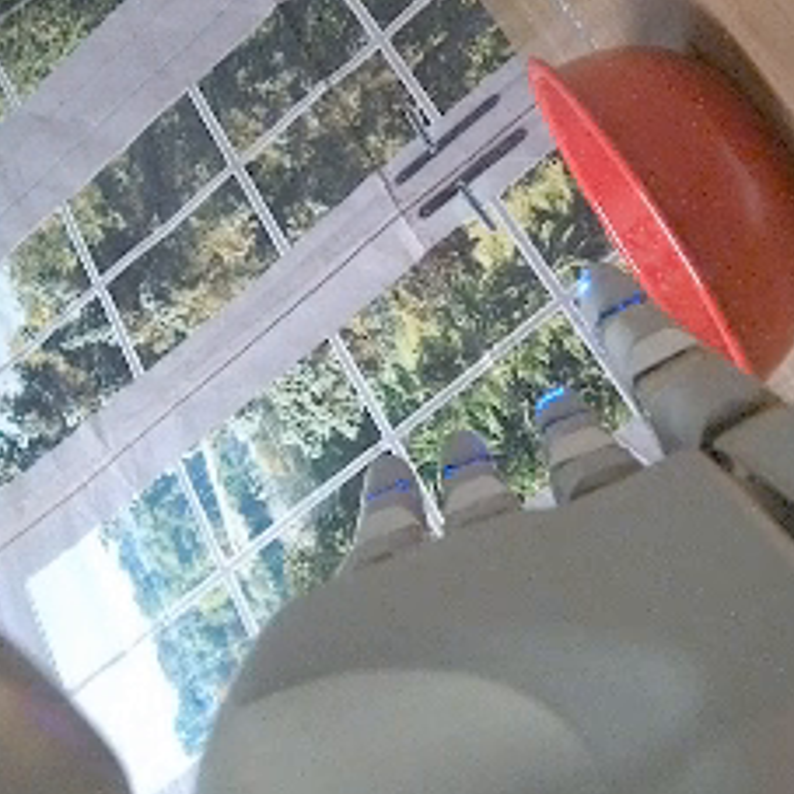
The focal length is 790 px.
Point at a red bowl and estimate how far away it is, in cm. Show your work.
Location: (683, 169)
Edges: (609, 50), (793, 343)
Size in the image = sqrt((793 - 609)^2 + (343 - 50)^2) = 346 px
Real size: about 11.8 cm
Distance = focal length * real size / size in the image = 790 * 11.8 / 346 = 26.9 cm
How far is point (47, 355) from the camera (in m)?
0.86
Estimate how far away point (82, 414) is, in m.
0.83
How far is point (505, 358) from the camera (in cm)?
71.1
